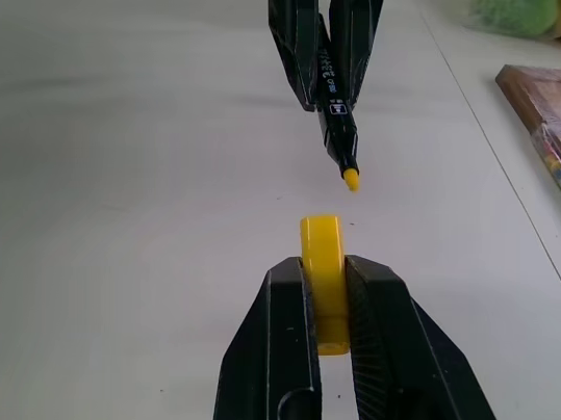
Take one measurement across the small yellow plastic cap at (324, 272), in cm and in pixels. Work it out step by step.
Physical size ~ 3.3 cm
Opposite edges: (320, 215), (330, 355)
Size in the image = sqrt((330 - 320)**2 + (355 - 215)**2) = 140 px
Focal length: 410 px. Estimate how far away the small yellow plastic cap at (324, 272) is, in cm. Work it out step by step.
Depth = focal length * physical size / size in the image = 410 * 3.3 / 140 = 9.7 cm
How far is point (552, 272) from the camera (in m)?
0.28
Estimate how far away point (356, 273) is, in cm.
8.4
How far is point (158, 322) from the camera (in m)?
0.21
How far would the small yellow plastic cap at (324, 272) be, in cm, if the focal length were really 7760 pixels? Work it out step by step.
Depth = focal length * physical size / size in the image = 7760 * 3.3 / 140 = 182.9 cm
